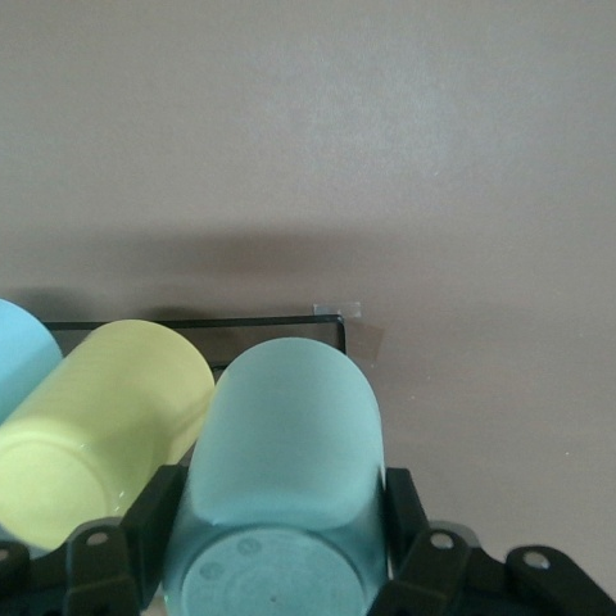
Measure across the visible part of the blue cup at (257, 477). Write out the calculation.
Physical size ≈ 5.4 cm
Edges: (189, 477), (381, 477)
Size in pixels = 381 - 189 = 192 px
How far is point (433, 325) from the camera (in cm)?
32.9
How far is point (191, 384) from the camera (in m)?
0.226
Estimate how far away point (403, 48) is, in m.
0.286
